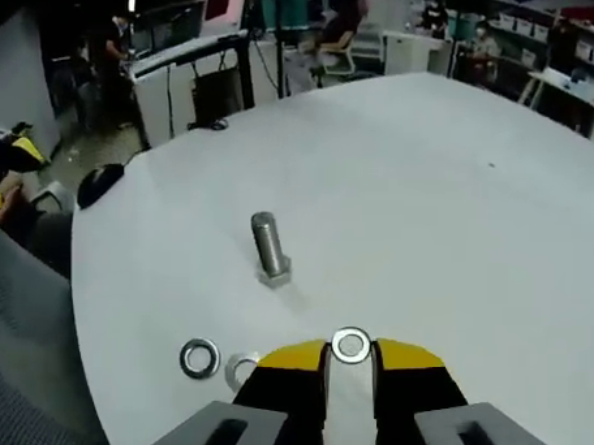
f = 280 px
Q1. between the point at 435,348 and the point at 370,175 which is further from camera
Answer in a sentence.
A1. The point at 370,175, it's more distant.

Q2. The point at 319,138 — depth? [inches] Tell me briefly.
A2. Estimated at 17.8 inches.

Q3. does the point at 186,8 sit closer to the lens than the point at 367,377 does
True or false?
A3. false

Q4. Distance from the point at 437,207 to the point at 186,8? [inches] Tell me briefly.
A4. About 198.5 inches, straight-line.

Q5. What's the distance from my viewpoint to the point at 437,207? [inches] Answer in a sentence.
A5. It's about 11.8 inches away.

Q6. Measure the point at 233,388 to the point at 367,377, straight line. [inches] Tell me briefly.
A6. Estimated: 3.9 inches.

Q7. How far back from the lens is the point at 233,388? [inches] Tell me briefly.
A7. Depth: 6.9 inches.

